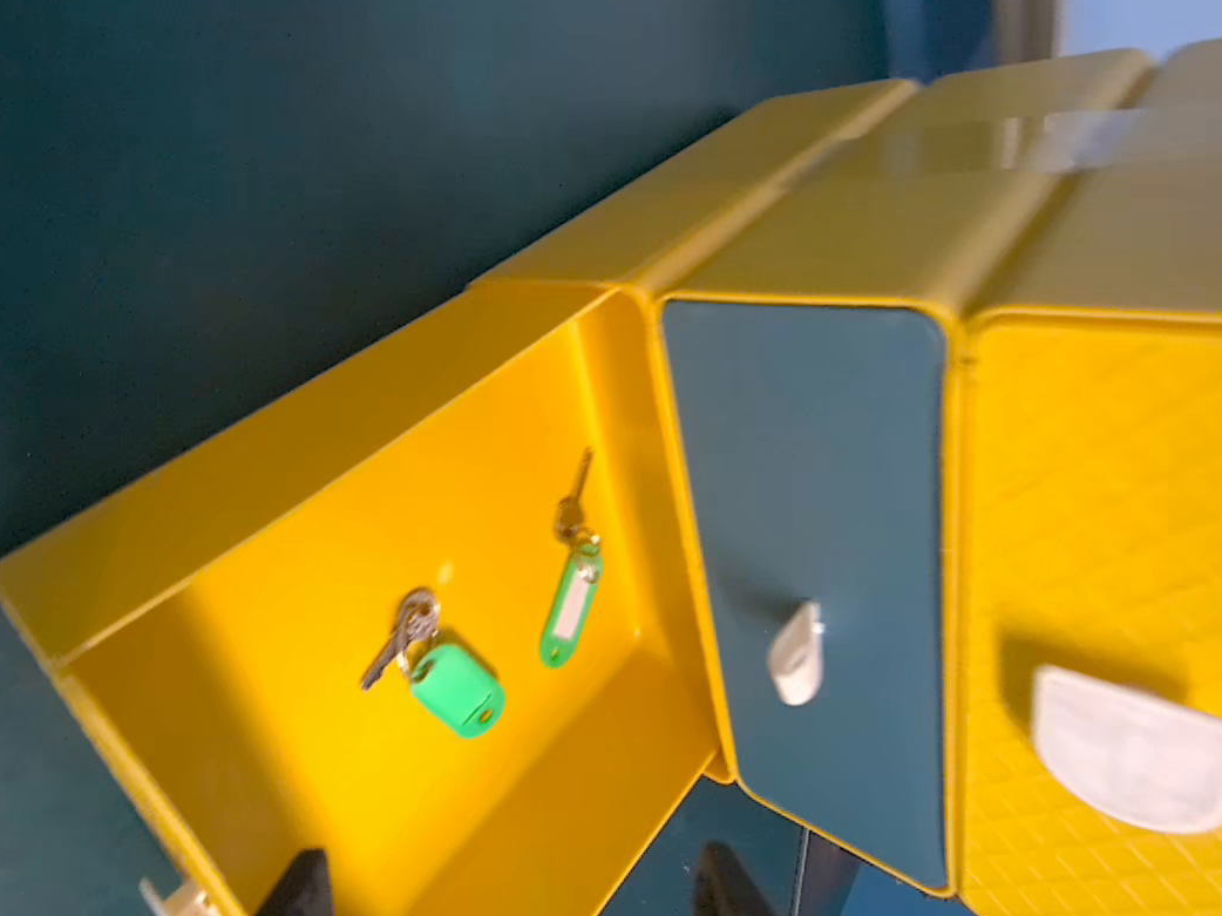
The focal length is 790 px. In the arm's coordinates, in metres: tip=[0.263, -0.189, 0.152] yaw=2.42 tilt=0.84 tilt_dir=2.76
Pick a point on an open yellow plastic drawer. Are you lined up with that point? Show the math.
Open yellow plastic drawer: at (283, 501)
Where the gripper would land if lowered straight down: (98, 526)
Gap right in the image ≈ 0.016 m
Gap up in the image ≈ 0.017 m
Image right, in the arm's axes = (cos(yaw), sin(yaw)) = (cos(2.42), sin(2.42)) = (-0.751, 0.661)
Image up, in the arm's axes = (-sin(yaw), cos(yaw)) = (-0.661, -0.751)
Move = gap right × image right + gap up × image up = 0.016 × (-0.751, 0.661) + 0.017 × (-0.661, -0.751) = (-0.023, -0.002) m
Target = tip + move = (0.263, -0.189) + (-0.023, -0.002) = (0.240, -0.191) m
Length of the move = √((-0.023)² + (-0.002)²) = 0.023 m
Lined up (within 0.02 m)? 0.023 ≥ 0.02, so no
